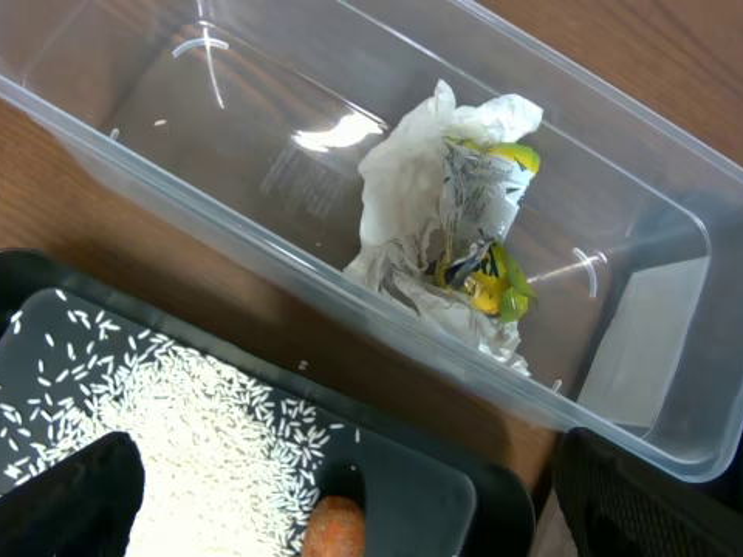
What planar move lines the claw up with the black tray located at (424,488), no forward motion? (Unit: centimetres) right: 4.1 cm, then down: 13.6 cm
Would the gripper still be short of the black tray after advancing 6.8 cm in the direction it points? yes
